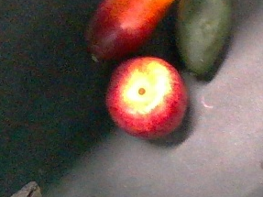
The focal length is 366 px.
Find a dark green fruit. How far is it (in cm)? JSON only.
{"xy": [202, 25], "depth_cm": 35.6}
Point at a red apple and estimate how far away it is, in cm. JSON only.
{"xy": [147, 97], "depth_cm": 32.7}
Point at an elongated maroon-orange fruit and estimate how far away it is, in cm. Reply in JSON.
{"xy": [130, 11], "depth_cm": 37.2}
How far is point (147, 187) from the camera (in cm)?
36.7
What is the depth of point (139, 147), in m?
0.378
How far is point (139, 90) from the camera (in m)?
0.328
